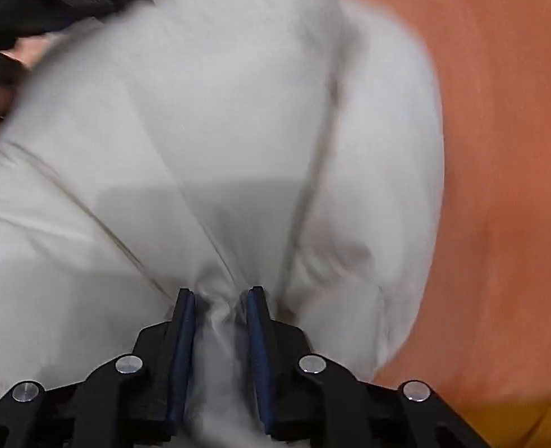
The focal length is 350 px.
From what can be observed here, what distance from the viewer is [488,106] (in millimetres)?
217

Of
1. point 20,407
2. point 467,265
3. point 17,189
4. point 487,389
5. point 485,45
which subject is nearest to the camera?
point 20,407

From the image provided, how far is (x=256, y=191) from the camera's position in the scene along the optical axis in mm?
120

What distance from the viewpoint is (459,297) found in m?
0.184

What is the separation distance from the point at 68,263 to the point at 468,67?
0.295 metres

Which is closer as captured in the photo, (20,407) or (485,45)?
(20,407)

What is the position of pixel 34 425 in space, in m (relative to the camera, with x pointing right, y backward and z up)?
(-0.046, -0.049, -0.042)

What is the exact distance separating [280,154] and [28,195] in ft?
0.317

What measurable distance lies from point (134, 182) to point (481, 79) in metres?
0.261

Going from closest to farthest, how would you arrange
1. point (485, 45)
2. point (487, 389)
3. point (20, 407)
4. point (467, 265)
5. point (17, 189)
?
1. point (20, 407)
2. point (17, 189)
3. point (487, 389)
4. point (467, 265)
5. point (485, 45)

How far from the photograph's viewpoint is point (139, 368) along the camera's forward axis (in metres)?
0.070

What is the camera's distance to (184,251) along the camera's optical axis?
0.114m

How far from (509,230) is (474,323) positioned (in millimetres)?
69

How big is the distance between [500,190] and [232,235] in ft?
0.646

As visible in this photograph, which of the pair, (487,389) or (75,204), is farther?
(487,389)

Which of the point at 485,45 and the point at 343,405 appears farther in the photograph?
the point at 485,45

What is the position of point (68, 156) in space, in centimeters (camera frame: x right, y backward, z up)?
(-7.8, -11.3, 2.6)

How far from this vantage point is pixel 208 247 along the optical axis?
11.6 cm

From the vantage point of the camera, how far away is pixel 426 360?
168 mm

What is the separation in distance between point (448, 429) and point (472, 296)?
0.492 feet

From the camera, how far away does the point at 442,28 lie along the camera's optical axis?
248mm

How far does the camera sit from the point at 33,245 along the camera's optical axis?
0.102 m

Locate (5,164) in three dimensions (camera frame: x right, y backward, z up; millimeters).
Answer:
(-109, -109, 24)
